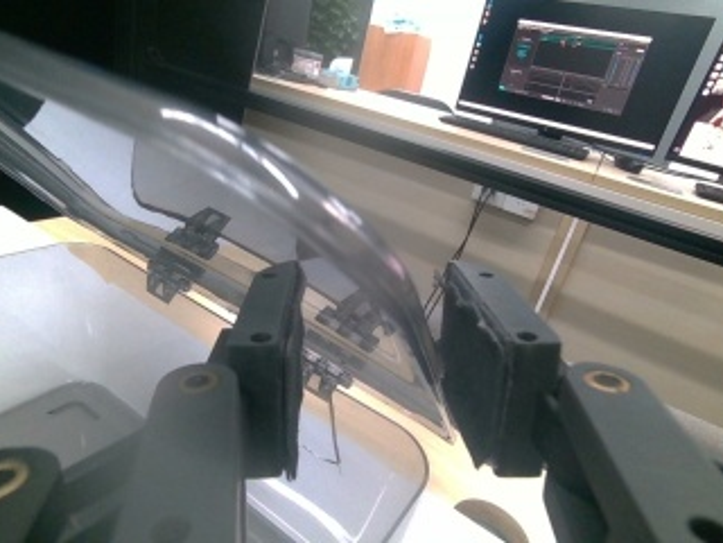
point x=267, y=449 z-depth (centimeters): 7.6
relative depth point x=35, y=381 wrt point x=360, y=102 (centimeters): -118.9
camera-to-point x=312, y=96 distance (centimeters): 138.6
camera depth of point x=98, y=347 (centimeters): 29.9
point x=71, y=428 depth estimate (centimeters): 27.2
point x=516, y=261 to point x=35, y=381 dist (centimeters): 122.8
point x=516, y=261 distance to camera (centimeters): 134.5
